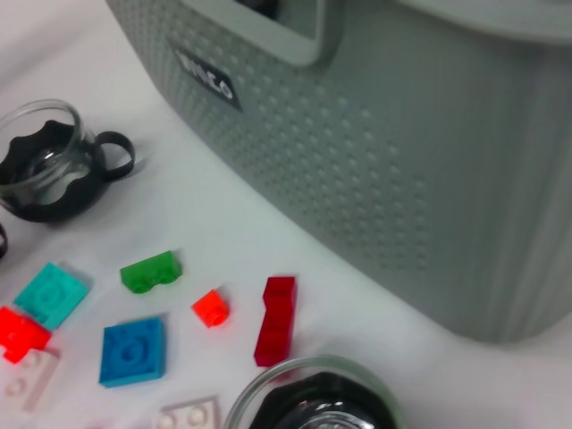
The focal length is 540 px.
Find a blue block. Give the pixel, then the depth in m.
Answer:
[132, 351], 0.292 m

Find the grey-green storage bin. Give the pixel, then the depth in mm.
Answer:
(402, 152), 174 mm

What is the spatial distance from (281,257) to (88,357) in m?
0.121

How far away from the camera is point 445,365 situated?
26.1 cm

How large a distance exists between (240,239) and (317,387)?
0.411 ft

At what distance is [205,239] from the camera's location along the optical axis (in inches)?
13.17

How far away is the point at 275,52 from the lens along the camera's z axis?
173mm

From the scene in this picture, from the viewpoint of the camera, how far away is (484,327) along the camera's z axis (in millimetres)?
238

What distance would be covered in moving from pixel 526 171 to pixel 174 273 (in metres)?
0.220

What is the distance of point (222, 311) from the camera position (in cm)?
29.5

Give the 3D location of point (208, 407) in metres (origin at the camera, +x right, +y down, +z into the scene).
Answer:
(-0.041, 0.095, 0.272)

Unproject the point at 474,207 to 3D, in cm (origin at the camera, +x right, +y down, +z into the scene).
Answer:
(5.6, -0.3, 16.8)

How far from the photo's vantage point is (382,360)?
0.881 ft

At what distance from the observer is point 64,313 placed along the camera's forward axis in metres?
0.321

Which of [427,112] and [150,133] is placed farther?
[150,133]

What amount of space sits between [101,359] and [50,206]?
0.115 meters

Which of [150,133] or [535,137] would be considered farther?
[150,133]

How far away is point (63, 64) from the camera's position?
473mm

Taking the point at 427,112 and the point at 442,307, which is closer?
the point at 427,112
